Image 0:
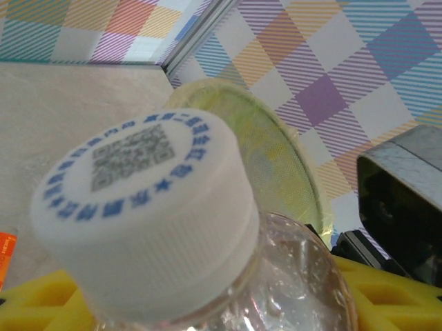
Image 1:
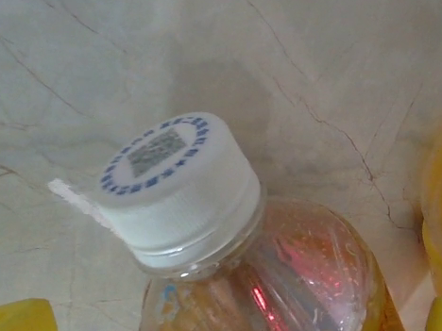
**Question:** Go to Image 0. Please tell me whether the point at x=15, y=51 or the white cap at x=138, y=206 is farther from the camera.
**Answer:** the point at x=15, y=51

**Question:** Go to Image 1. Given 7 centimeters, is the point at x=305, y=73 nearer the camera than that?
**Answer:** no

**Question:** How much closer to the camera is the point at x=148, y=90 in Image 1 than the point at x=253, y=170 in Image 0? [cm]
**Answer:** 39.2 centimeters

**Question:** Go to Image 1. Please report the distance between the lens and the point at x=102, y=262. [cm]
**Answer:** about 11.6 centimeters

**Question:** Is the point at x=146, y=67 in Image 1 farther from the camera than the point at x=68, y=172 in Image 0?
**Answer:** yes

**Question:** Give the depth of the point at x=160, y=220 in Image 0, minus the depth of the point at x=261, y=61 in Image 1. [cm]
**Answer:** -6.0 centimeters

